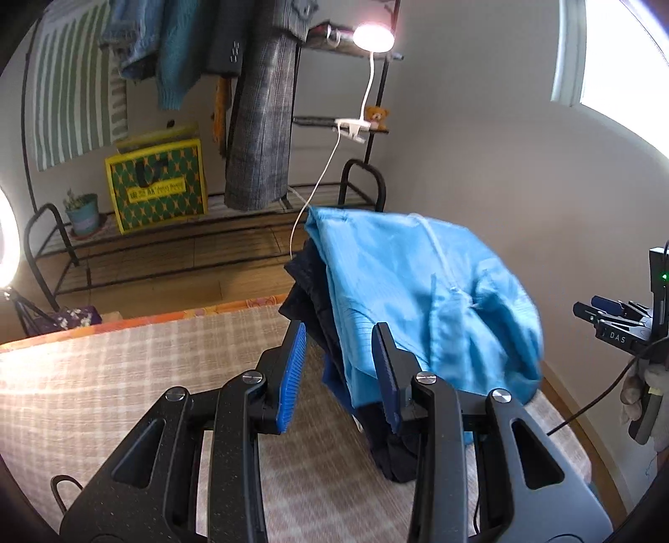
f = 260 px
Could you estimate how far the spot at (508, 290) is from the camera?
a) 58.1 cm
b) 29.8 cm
b

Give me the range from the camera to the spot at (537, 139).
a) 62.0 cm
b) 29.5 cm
a

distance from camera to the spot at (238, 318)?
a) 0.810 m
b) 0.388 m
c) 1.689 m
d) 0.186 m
b

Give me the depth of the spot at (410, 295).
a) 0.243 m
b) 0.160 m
a

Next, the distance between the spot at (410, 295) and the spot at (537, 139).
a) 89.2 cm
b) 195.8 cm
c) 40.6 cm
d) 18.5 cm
a

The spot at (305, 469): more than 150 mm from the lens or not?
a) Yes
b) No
a

